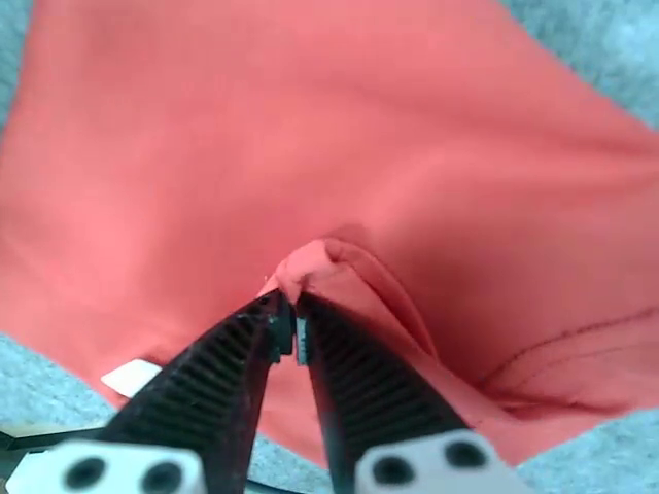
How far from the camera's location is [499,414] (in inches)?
5.82

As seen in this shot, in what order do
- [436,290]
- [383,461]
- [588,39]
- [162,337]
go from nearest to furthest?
[383,461]
[588,39]
[436,290]
[162,337]

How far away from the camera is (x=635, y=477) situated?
185 mm

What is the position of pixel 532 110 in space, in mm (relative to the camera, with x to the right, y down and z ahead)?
(46, -28, 102)

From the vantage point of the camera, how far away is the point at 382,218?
123mm

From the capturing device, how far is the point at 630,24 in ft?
0.310

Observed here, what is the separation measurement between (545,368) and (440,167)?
74mm

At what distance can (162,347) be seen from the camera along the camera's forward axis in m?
0.168

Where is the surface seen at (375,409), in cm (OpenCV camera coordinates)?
(1.0, 3.2, 9.0)

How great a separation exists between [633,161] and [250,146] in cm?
9.0

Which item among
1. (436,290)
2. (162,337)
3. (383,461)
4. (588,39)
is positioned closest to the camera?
(383,461)

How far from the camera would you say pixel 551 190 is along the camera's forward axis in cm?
11.0

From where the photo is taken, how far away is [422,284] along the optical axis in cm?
13.2

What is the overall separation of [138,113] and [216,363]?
0.066m

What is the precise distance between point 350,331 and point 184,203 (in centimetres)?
5.9

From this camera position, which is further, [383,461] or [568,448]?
[568,448]

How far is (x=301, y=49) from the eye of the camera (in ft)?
0.357

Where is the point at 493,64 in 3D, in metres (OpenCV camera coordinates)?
(0.037, -0.038, 0.101)

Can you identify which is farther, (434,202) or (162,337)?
(162,337)

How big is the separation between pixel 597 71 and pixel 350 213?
64 mm

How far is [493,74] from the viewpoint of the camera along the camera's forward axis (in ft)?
0.332

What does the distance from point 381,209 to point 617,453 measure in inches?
5.53

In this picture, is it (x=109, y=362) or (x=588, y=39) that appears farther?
(x=109, y=362)
